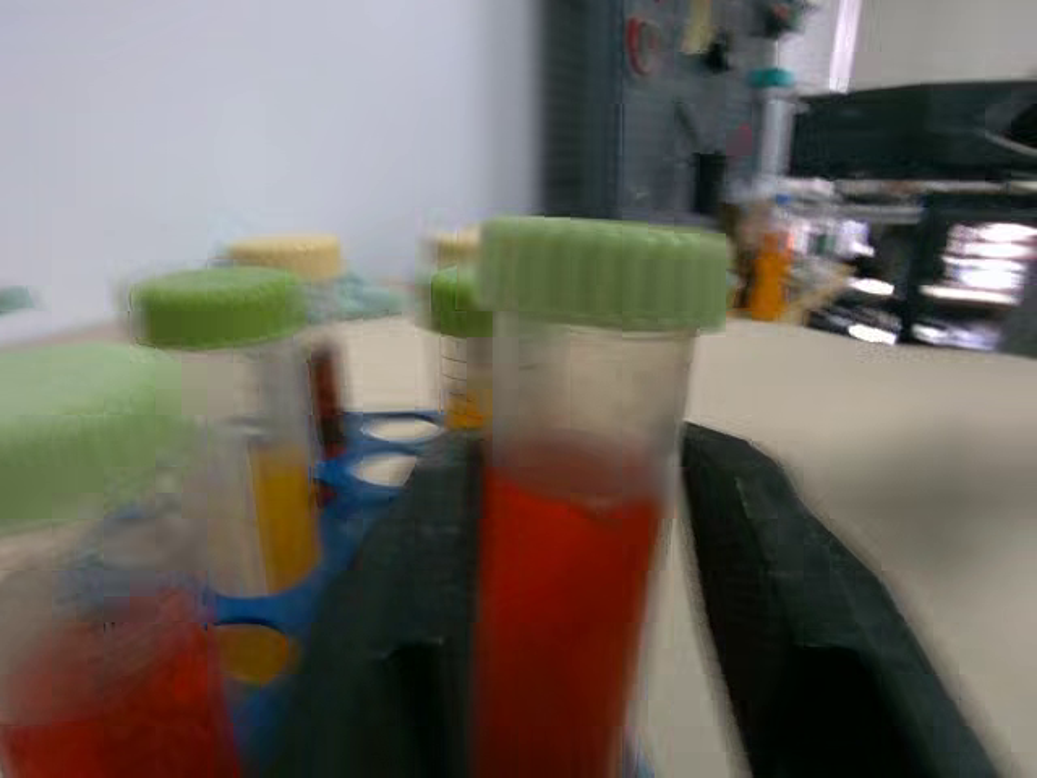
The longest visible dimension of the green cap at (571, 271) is 1.3 in.
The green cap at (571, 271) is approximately 0.5 in in width.
